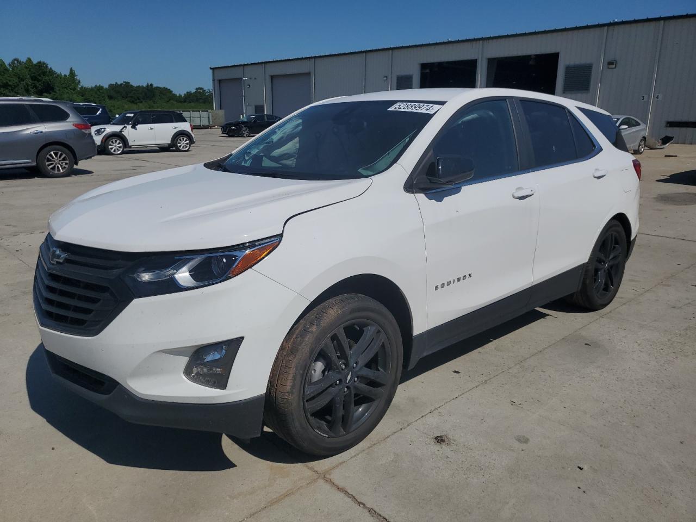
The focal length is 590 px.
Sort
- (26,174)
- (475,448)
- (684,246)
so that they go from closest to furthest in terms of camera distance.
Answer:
(475,448) < (684,246) < (26,174)

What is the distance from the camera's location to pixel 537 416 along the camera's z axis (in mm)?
3324

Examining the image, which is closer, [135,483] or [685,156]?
[135,483]

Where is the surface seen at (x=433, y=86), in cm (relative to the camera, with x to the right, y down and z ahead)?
(576, -1183, 3991)

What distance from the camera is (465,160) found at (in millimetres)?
3148

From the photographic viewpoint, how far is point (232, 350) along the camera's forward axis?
2.39 metres

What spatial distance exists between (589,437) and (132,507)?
2.28 m

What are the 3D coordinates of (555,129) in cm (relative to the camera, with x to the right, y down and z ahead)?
(152, -96, 432)

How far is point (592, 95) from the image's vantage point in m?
29.2

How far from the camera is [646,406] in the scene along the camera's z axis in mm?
3441

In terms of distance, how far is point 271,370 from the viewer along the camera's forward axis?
2541mm

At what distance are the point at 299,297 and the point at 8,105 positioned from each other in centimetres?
1307

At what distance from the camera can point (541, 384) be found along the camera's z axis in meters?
3.71

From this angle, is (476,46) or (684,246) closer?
(684,246)

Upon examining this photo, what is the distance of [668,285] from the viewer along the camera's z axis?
578cm

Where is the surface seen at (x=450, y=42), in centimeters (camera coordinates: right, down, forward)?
(590, -1259, 3391)

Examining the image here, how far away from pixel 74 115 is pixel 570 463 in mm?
14199

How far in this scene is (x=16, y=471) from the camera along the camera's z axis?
9.28ft

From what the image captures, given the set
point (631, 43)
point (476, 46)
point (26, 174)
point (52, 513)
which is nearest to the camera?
point (52, 513)

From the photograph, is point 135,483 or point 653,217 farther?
point 653,217

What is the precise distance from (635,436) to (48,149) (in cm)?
1388

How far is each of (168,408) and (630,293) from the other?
15.1 ft

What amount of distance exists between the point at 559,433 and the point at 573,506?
0.61m
